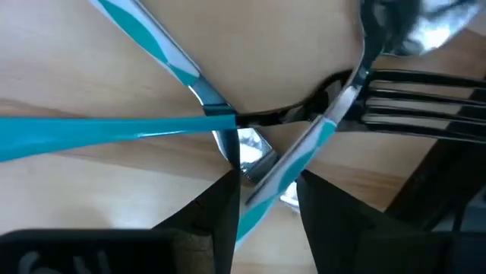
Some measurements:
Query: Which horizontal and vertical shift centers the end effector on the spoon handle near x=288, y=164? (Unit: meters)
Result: right by 0.006 meters and up by 0.012 meters
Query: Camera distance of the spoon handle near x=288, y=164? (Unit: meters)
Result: approximately 0.097 meters
